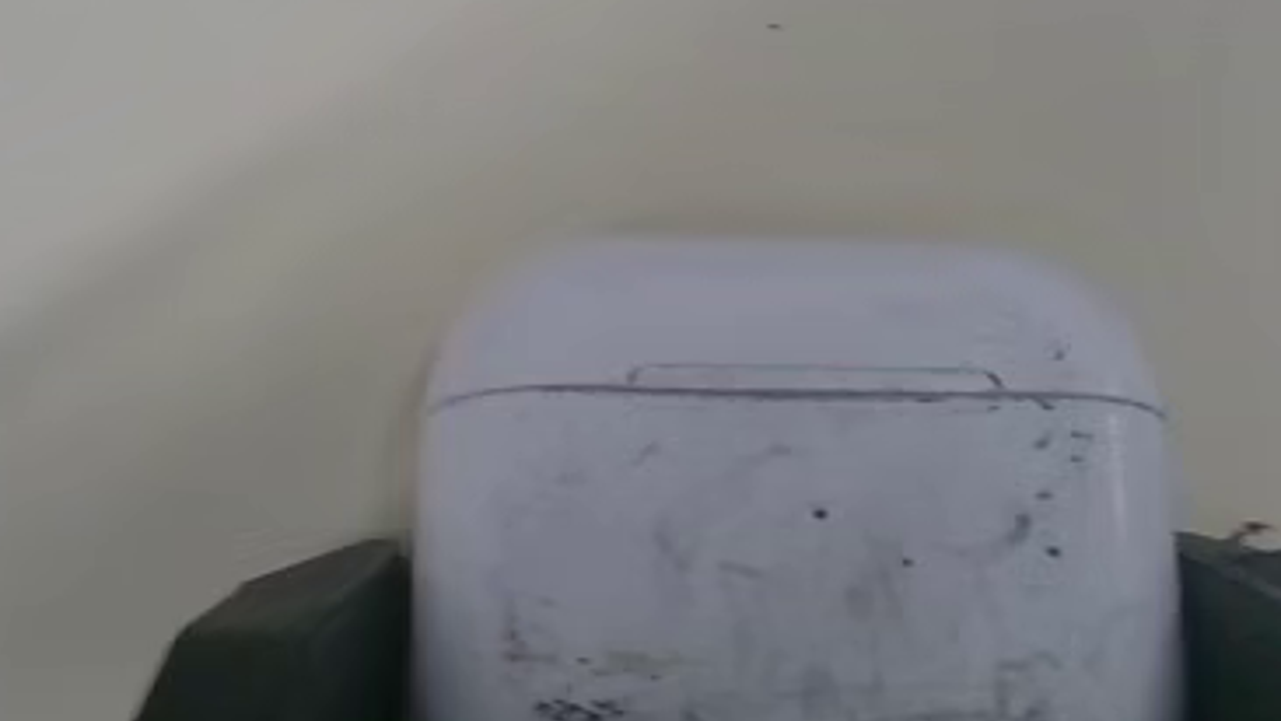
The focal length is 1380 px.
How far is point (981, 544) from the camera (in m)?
0.083
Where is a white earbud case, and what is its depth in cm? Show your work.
Pixel: (799, 579)
Opposite edges: (414, 559), (1174, 559)
Size in pixels = 1174 − 414 = 760 px
Real size ≈ 4.8 cm
Distance = focal length × real size / size in pixels = 1380 × 4.8 / 760 = 8.7 cm
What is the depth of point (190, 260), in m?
0.107
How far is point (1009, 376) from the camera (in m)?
0.085
